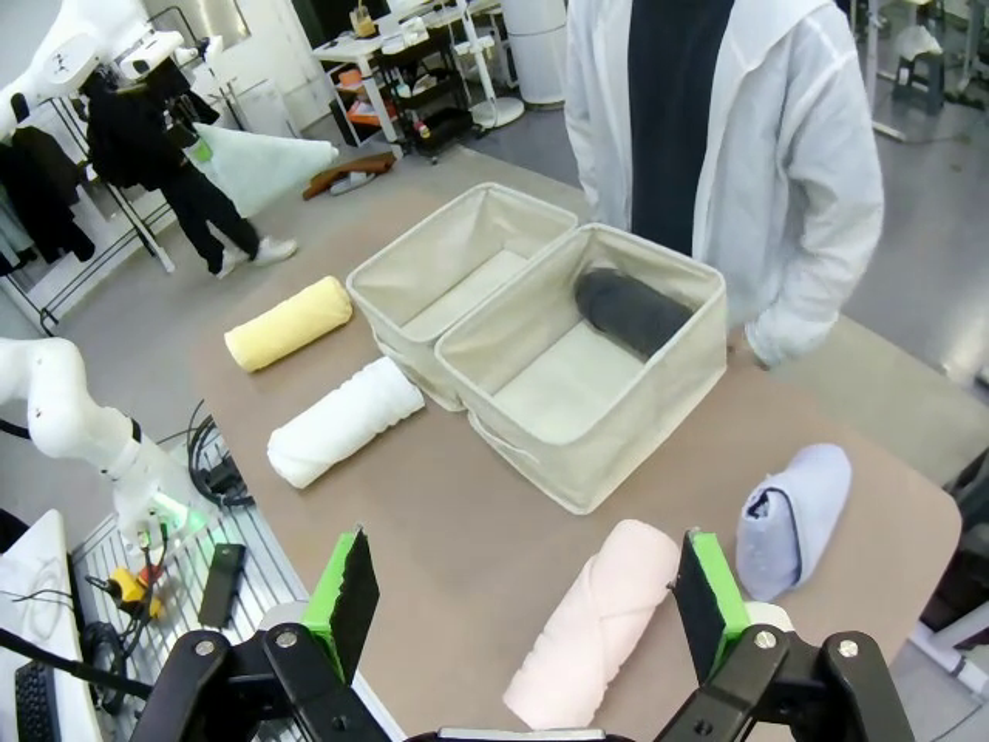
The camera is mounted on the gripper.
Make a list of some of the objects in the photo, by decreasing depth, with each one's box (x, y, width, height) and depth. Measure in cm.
gray stool: [893, 53, 51, 63], 241.3 cm
rolled yellow towel: [224, 277, 128, 96], 87.7 cm
beige fabric storage bin: [346, 184, 232, 227], 84.7 cm
rolled white towel: [267, 357, 158, 131], 70.6 cm
beige fabric storage bin: [436, 224, 290, 291], 69.3 cm
rolled dark gray towel: [575, 269, 117, 91], 67.3 cm
rolled pink towel: [504, 519, 176, 211], 44.7 cm

